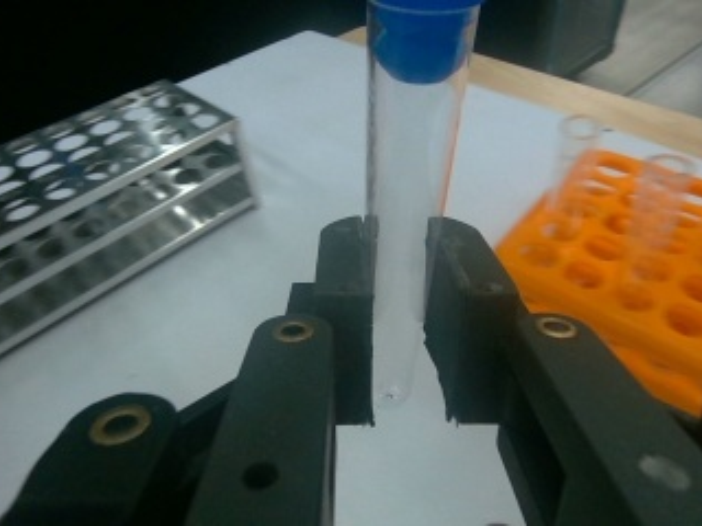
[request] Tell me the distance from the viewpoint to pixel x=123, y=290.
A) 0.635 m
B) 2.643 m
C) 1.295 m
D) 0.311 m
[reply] D
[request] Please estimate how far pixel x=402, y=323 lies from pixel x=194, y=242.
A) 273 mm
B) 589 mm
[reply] A
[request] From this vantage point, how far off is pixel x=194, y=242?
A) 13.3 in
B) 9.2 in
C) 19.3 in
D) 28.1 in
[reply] A
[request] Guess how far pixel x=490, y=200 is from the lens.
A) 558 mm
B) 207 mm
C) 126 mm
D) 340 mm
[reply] D
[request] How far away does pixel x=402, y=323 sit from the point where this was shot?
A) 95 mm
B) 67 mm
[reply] A
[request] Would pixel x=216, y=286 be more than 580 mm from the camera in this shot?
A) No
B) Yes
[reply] A
